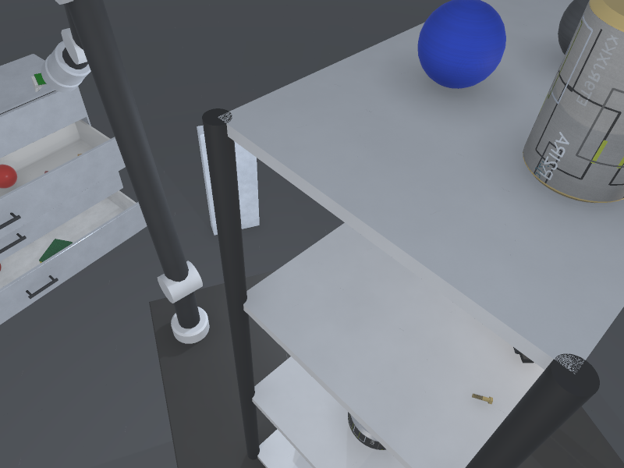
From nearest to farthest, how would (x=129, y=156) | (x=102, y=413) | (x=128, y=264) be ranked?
(x=129, y=156) < (x=102, y=413) < (x=128, y=264)

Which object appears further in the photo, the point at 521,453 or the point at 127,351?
the point at 127,351

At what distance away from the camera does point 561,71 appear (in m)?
0.295

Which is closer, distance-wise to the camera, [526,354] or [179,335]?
[526,354]

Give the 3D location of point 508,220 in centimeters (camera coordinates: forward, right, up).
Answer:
(30.3, 12.0, 0.8)

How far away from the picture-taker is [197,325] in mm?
996

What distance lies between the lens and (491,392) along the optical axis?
46.8 cm

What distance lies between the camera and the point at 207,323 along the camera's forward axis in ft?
3.316

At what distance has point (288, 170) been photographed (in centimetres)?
32.9

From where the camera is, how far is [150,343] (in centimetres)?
175.9

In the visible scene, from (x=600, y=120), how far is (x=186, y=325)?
85.1 centimetres

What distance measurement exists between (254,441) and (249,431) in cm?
4.6

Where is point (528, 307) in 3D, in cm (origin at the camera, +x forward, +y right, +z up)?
(25.9, 11.3, -3.9)

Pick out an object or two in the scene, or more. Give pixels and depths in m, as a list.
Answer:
- ball (462, 43): 0.357 m

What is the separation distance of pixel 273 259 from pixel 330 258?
149.0 cm

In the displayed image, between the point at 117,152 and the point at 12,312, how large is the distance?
24.77 inches

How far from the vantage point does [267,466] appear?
2.766 feet

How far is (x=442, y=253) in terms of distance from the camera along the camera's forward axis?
0.282 metres
